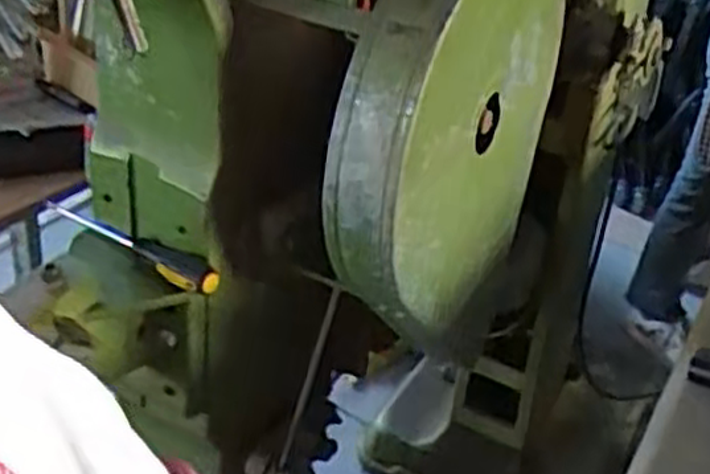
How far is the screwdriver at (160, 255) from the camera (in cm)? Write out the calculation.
Edge pixels: (47, 208), (219, 278)
True span across the view ≈ 19.2 cm
Apparent span = sqrt((219 - 47)^2 + (278 - 208)^2) = 186 px
Focal length ≈ 900 px
Depth = focal length * true span / apparent span = 900 * 19.2 / 186 = 92.9 cm
